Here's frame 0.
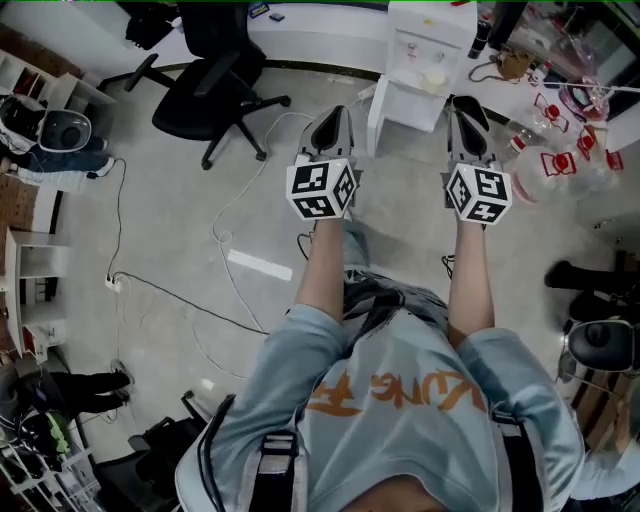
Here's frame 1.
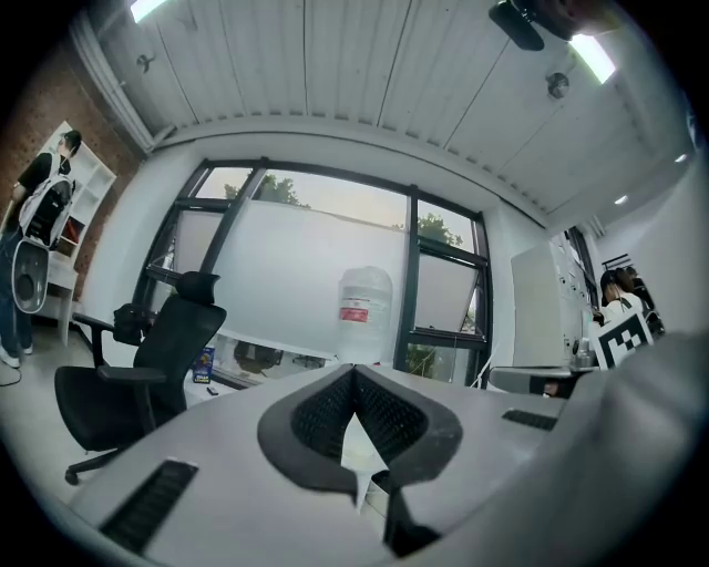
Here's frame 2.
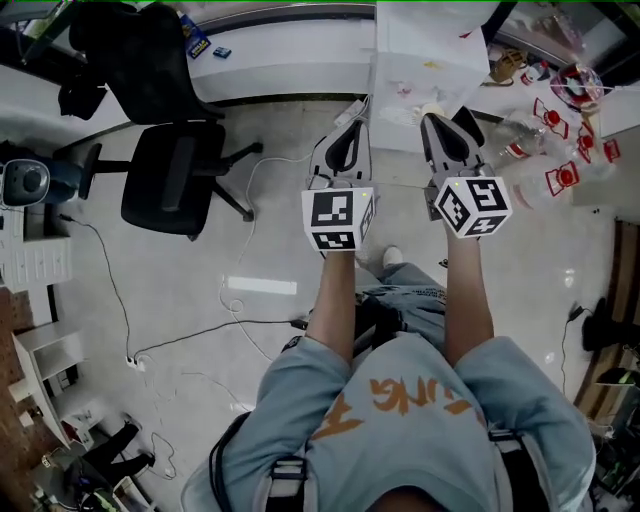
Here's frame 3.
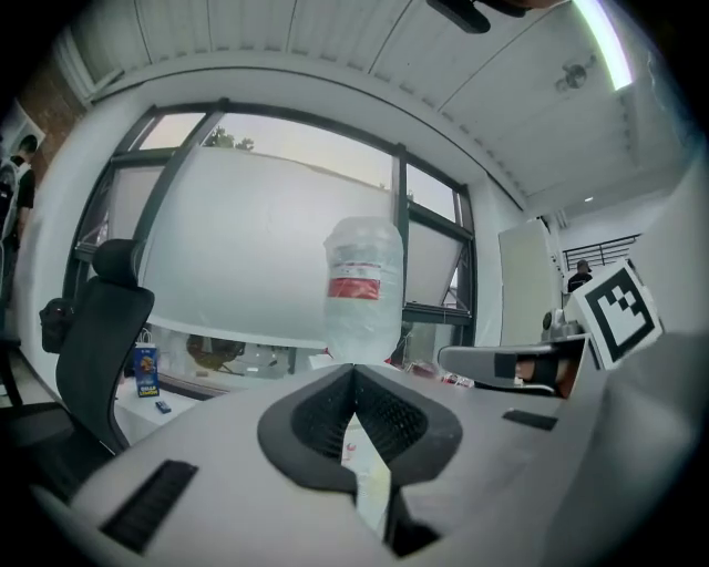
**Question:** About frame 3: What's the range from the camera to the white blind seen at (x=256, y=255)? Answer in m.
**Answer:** About 0.87 metres.

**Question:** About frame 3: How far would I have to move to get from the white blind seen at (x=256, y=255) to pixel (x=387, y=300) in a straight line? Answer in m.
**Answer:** I'd say 0.80 metres.

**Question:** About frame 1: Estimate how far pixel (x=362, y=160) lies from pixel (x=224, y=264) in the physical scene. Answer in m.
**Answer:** Roughly 1.61 metres in a straight line.

